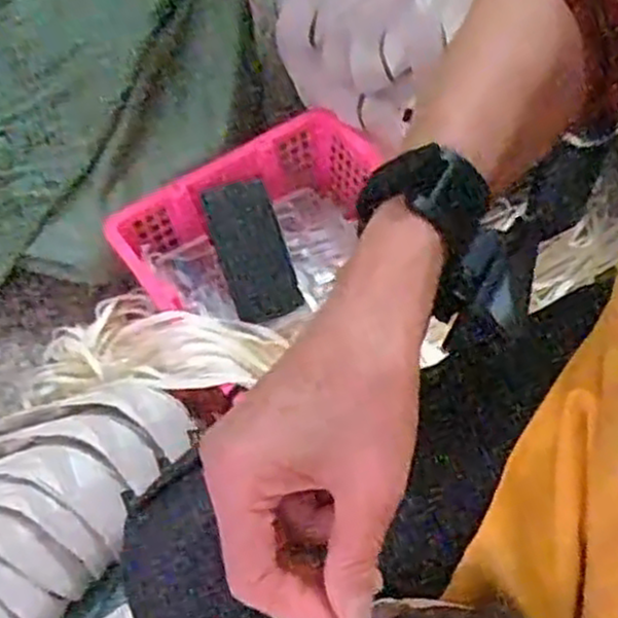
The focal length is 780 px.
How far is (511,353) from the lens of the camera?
35.2 centimetres

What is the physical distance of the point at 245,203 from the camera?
927 mm

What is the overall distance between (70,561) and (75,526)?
0.032 metres

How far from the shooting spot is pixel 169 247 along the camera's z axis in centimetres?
90.5

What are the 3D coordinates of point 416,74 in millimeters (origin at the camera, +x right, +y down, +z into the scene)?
(121, -256, 881)

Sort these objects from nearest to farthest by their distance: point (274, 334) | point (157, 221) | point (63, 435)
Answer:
point (63, 435) → point (274, 334) → point (157, 221)

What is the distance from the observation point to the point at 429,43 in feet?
2.822

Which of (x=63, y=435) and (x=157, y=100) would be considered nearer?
(x=63, y=435)

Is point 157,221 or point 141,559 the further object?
point 157,221

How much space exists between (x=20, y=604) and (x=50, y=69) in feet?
1.775

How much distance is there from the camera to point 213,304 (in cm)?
93.3

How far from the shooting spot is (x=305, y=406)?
0.290 meters

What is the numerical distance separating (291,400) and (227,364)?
473mm

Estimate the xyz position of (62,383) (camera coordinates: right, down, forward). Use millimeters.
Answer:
(-272, 85, 872)

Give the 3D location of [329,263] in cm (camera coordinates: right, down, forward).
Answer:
(2.6, -5.2, 94.7)

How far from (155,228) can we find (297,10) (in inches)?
10.92

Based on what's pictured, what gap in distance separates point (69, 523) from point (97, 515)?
0.024 metres

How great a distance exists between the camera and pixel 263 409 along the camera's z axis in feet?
0.969

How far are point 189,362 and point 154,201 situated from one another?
8.64 inches

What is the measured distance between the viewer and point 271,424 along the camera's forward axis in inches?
11.38

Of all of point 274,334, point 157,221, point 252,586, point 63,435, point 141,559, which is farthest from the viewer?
point 157,221

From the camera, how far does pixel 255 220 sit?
935mm

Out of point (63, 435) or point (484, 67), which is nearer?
point (63, 435)
